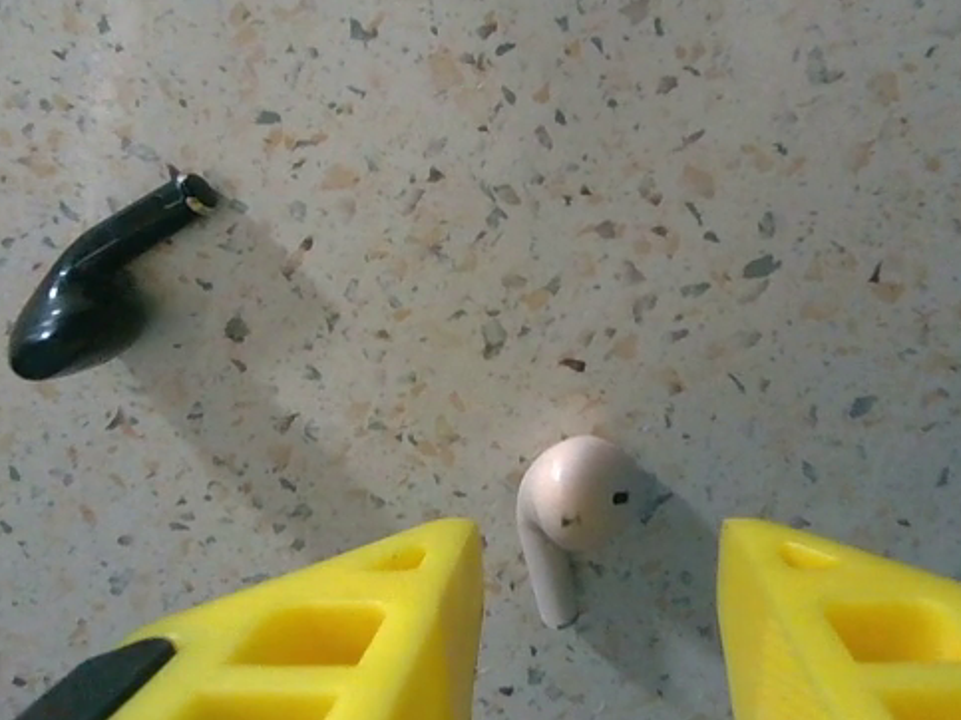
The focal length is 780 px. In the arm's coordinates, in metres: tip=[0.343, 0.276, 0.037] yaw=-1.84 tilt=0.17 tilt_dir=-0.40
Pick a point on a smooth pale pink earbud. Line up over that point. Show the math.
Smooth pale pink earbud: pixel (581, 488)
Spot straight below the gripper: (597, 504)
Error right in the image ≈ -0.002 m
Error up in the image ≈ 0.003 m
Image right, in the arm's axes = (cos(yaw), sin(yaw)) = (cos(-1.84), sin(-1.84)) = (-0.266, -0.964)
Image up, in the arm's axes = (-sin(yaw), cos(yaw)) = (0.964, -0.266)
Move = error right · image right + error up · image up = -0.002 · (-0.266, -0.964) + 0.003 · (0.964, -0.266) = (0.003, 0.001) m
Goal = tip + move = (0.343, 0.276) + (0.003, 0.001) = (0.346, 0.277) m
Length of the move = √(0.003² + 0.001²) = 0.003 m
Lined up before moving (within 0.02 m)? 0.003 < 0.02, so yes
